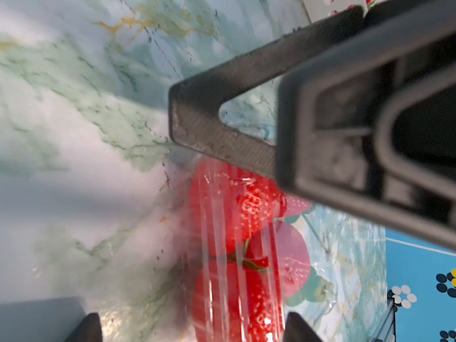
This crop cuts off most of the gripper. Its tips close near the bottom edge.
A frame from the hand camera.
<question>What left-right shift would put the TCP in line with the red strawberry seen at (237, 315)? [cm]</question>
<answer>2.0 centimeters to the right.</answer>
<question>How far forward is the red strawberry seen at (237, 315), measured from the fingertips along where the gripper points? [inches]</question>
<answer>0.5 inches.</answer>
